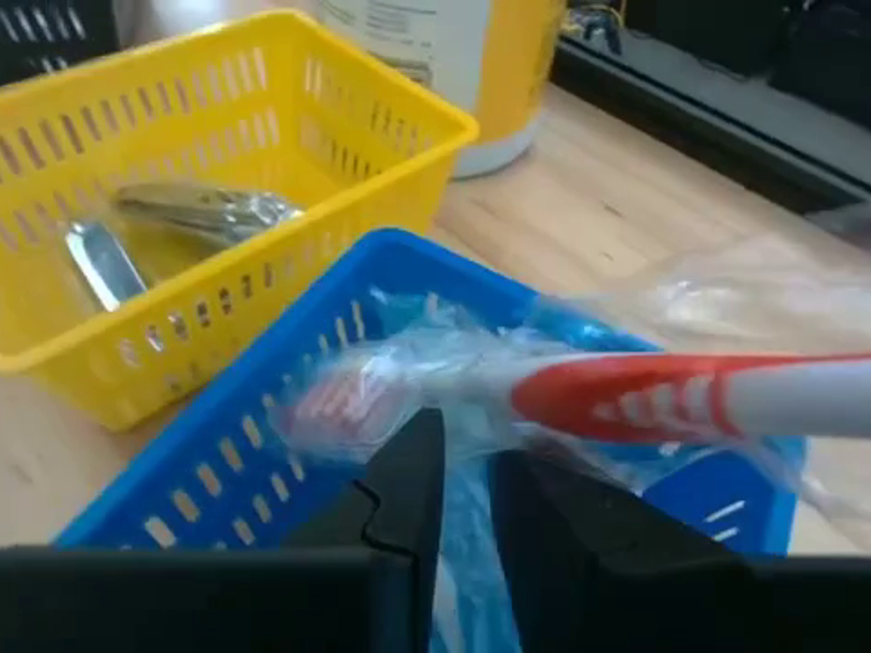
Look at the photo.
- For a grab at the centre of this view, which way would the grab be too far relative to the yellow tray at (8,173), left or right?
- Right
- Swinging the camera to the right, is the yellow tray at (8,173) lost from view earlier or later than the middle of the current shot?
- Earlier
